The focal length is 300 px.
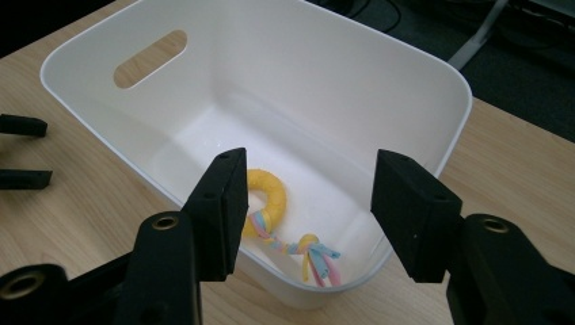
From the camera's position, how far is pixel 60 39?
44.7 cm

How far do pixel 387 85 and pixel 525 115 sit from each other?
1.311m

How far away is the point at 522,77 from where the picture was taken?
1297mm

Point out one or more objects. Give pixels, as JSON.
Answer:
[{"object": "yellow rope toy", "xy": [277, 198]}]

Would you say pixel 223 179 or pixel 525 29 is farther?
pixel 525 29

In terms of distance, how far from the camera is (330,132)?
12.71 inches

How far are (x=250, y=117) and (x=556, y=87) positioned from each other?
1.542m

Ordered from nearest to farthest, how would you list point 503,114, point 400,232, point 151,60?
point 400,232, point 503,114, point 151,60

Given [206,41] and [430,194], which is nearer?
[430,194]

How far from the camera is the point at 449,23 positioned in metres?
1.473

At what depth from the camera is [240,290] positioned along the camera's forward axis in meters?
0.261

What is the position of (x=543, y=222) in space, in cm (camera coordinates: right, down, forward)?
(25.6, 6.0, 29.2)

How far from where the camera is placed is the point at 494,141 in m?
0.345

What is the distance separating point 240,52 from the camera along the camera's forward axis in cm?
31.9

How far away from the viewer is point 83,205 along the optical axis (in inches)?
12.04

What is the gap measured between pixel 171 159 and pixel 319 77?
18.2cm

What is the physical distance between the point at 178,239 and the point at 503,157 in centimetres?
38.2

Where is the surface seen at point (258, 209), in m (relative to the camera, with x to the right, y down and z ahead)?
(-0.029, 0.047, 0.295)
